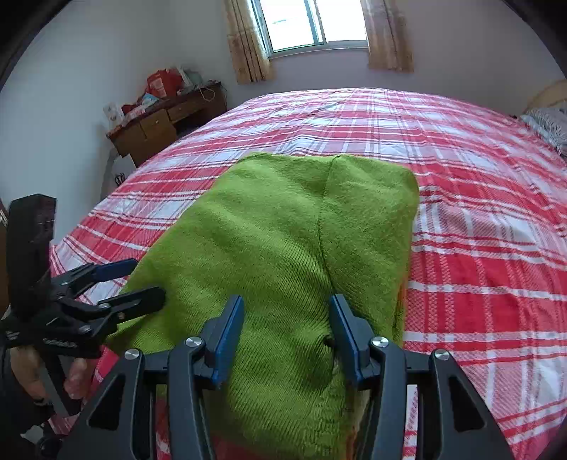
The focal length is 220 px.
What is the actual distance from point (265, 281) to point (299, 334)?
0.124ft

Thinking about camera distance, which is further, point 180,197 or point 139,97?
point 139,97

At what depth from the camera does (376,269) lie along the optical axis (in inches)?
4.72

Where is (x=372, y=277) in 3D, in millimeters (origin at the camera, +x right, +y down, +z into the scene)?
(50, 20, 118)

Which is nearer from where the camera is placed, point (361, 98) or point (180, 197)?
point (180, 197)

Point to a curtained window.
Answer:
[312,25]

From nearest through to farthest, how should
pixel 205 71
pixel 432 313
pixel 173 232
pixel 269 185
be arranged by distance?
1. pixel 432 313
2. pixel 173 232
3. pixel 269 185
4. pixel 205 71

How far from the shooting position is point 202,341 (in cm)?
7.5

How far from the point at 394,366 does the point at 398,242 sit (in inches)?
3.59

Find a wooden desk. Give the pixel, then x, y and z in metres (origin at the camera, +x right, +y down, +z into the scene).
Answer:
[163, 124], at (-1.003, -0.984, 1.387)

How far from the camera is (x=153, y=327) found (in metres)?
0.12

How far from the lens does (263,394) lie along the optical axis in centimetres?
8.9

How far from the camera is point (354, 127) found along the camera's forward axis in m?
0.39

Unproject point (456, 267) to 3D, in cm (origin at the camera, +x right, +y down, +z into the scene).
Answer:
(14.4, 2.0, 14.1)

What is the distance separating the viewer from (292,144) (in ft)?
1.17

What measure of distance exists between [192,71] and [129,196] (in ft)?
7.76

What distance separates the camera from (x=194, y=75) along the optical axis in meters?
1.73

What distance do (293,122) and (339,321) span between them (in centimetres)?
51.1

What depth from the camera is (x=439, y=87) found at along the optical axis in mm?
1121
